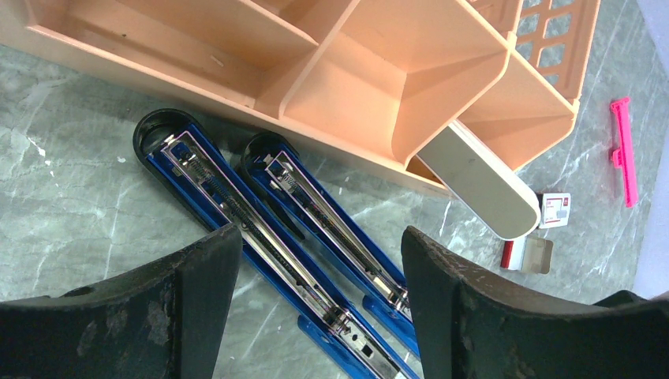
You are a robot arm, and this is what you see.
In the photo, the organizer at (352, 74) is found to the right of the gripper.
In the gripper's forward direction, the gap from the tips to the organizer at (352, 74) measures 83mm.
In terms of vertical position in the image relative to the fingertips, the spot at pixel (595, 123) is further up.
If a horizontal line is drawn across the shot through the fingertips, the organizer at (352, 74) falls above it.
